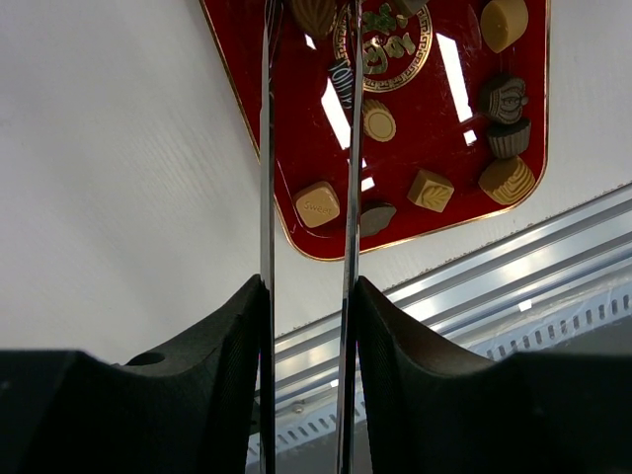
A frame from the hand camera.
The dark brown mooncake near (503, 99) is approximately 0.026 metres in width.
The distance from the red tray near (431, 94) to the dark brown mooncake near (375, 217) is 0.081 metres.
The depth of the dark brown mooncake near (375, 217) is 0.250 metres.
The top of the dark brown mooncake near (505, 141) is 0.021 metres above the tabletop.
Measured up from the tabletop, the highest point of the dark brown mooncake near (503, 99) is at 0.018 metres.
